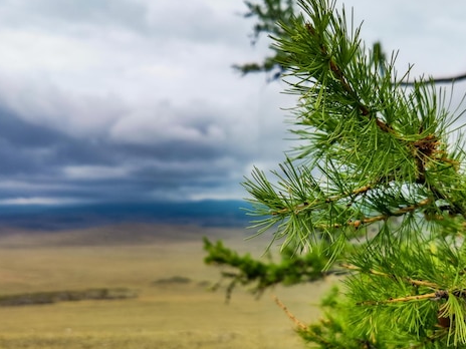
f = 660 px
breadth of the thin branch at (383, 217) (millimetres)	3
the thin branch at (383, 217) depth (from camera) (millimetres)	425
